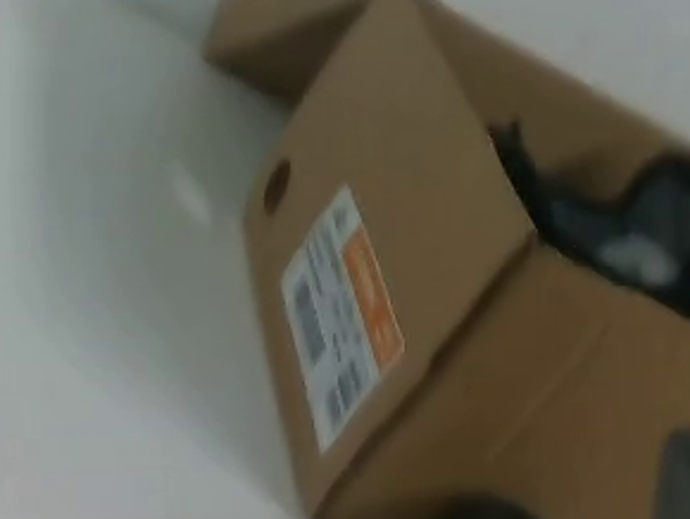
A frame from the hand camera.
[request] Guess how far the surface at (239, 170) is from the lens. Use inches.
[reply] Estimated at 27.3 in.
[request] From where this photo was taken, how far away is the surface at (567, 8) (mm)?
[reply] 837 mm from the camera.
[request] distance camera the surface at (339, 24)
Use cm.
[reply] Roughly 69.5 cm.
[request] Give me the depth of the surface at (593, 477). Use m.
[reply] Approximately 0.485 m.
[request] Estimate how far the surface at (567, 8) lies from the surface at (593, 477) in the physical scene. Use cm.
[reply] Roughly 41.5 cm in a straight line.
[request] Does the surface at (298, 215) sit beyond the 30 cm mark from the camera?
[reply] yes
